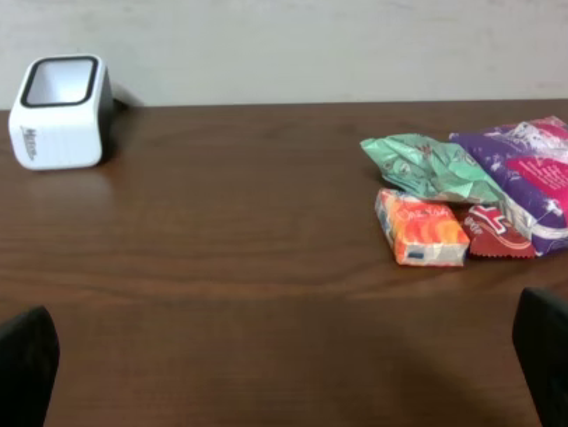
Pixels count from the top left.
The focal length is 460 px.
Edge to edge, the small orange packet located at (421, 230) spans 6.6 centimetres.
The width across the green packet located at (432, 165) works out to 5.0 centimetres.
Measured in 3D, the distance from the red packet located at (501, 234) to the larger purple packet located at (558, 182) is 5.8 centimetres.
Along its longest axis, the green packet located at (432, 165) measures 11.2 centimetres.
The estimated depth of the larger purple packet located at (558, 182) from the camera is 33.9 centimetres.
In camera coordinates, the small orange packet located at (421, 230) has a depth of 34.0 centimetres.
